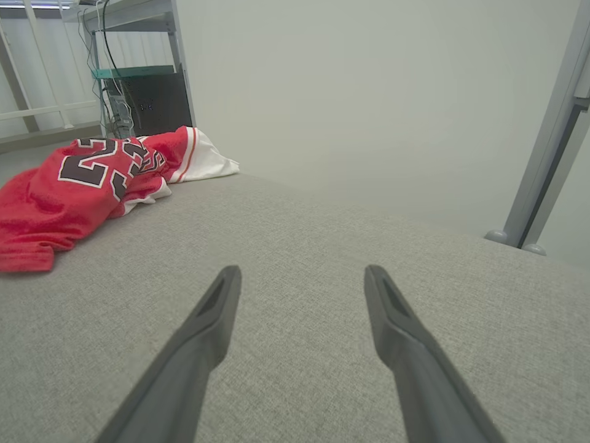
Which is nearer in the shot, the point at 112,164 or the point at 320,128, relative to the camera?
the point at 112,164

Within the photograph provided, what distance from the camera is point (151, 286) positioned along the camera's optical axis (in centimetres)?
24.2

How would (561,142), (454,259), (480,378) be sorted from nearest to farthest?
(480,378), (454,259), (561,142)

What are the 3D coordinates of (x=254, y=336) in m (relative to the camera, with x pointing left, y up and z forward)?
(0.026, -0.075, 0.191)

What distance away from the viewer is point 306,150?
841mm

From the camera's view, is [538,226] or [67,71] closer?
[538,226]

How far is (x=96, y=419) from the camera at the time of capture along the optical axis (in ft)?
0.493

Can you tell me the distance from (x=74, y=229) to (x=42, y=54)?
2797 millimetres

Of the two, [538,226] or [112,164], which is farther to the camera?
[538,226]

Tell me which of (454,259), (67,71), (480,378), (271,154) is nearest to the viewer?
(480,378)

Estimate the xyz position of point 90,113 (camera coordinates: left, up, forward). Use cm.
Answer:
(190.7, 100.5, 287.6)

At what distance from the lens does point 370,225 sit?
348 millimetres

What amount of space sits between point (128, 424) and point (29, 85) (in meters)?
3.252

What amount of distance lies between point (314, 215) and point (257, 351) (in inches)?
8.26

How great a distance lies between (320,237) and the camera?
31.0 centimetres

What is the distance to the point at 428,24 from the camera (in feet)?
1.832

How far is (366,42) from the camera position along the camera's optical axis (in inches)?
25.16

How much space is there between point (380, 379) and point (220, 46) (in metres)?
0.987

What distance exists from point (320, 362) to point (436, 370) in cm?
12.1

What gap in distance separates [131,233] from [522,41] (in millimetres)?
630

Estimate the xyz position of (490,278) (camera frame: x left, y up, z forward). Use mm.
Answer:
(-166, -48, 251)

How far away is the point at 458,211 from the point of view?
633 mm

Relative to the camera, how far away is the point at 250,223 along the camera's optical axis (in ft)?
1.118
